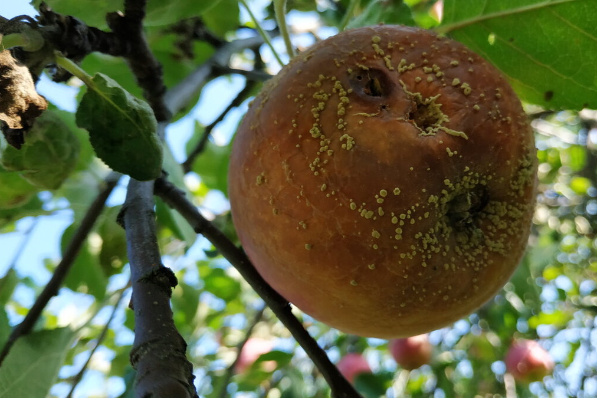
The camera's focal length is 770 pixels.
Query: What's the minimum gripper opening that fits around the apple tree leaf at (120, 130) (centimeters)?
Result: 2.1 centimeters, roughly.
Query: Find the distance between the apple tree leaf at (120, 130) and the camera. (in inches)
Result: It's 9.1 inches away.
